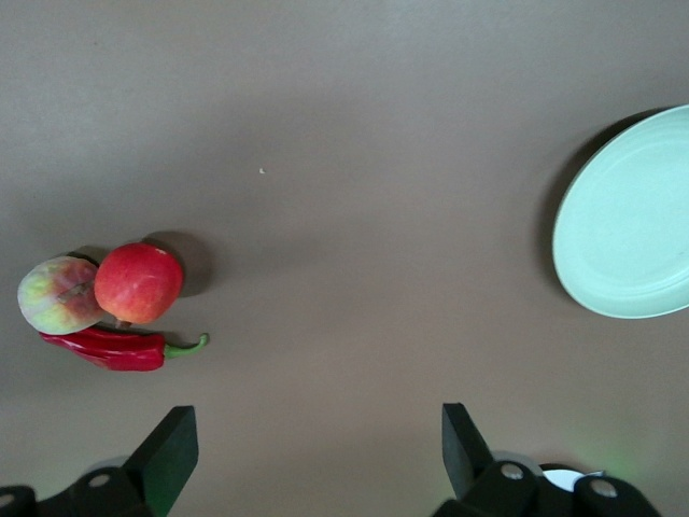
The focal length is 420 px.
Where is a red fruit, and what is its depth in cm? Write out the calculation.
Position in the image: (139, 281)
Edges: (104, 258), (171, 305)
Apparent size = sqrt((171 - 104)**2 + (305 - 258)**2) = 82 px
True size ~ 7.5 cm
Depth = focal length * true size / apparent size = 420 * 7.5 / 82 = 38.4 cm
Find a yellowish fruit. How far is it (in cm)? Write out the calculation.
Position in the image: (59, 296)
Edges: (51, 258), (67, 334)
Apparent size = sqrt((67 - 51)**2 + (334 - 258)**2) = 78 px
True size ~ 7.6 cm
Depth = focal length * true size / apparent size = 420 * 7.6 / 78 = 40.9 cm
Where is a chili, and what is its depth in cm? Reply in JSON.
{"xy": [112, 349], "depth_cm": 45.6}
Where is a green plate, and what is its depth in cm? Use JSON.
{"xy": [631, 214], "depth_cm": 42.7}
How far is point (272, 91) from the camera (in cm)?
37.3
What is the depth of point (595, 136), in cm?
39.6
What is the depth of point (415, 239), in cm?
44.0
